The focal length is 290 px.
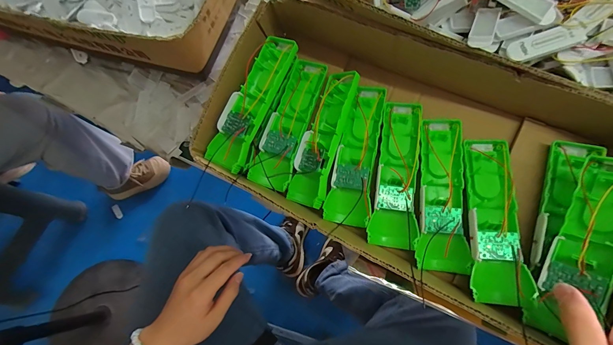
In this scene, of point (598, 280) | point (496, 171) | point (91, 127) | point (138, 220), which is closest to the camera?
point (598, 280)

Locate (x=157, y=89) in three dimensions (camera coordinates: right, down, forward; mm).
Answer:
(-210, -118, 410)

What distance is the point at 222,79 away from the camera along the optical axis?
1.064 feet

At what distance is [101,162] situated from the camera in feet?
3.20

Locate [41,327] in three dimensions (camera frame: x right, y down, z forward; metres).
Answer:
(-0.681, 0.397, 0.744)

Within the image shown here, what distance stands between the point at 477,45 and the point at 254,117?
0.737 ft

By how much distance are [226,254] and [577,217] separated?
14.75 inches

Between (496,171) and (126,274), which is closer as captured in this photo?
(496,171)

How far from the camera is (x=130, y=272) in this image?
100.8 centimetres

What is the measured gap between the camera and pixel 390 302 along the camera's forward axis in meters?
0.62

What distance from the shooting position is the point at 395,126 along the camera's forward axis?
0.33 m

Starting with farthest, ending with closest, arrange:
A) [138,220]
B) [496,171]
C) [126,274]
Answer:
[138,220]
[126,274]
[496,171]

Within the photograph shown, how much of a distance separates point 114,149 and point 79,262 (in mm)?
498

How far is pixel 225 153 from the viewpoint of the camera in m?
0.32

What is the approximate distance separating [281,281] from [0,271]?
3.135ft

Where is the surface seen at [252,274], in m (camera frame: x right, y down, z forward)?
(-0.194, 0.369, 1.045)

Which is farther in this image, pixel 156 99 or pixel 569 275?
pixel 156 99

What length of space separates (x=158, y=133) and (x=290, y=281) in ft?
2.48

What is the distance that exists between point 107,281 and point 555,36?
125.3cm

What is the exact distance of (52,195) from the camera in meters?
1.05

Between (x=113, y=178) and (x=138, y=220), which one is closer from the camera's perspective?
(x=113, y=178)

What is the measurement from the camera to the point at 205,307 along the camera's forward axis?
1.124 ft

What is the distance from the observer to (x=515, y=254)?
10.39 inches
